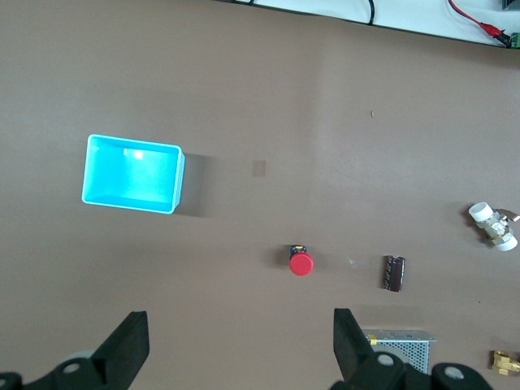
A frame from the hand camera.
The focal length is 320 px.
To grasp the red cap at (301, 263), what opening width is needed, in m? roughly 0.04 metres
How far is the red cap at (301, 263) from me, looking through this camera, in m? roughly 0.51 metres
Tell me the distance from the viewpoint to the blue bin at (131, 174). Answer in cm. roughly 56 centimetres
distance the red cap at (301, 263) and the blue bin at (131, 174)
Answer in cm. roughly 33 centimetres
